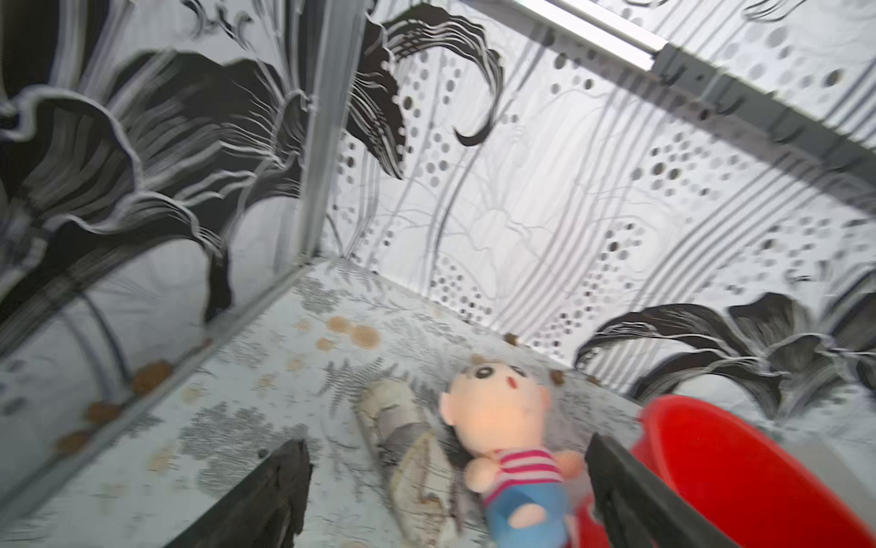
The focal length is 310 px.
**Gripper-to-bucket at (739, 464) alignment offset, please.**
I'd say 12.0 in right and 8.5 in down.

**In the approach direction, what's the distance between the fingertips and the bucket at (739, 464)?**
Looks like 5.4 in.

